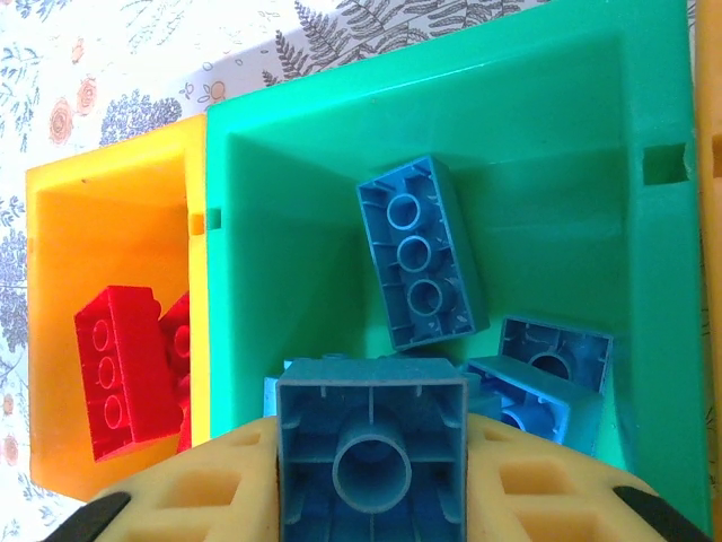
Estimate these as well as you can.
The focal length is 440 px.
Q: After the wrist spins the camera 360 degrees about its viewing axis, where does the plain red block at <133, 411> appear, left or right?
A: left
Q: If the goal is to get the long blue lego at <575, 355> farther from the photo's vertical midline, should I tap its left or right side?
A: left
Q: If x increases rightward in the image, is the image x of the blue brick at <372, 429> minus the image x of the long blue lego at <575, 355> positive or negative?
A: negative
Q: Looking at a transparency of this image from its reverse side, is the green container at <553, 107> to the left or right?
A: left
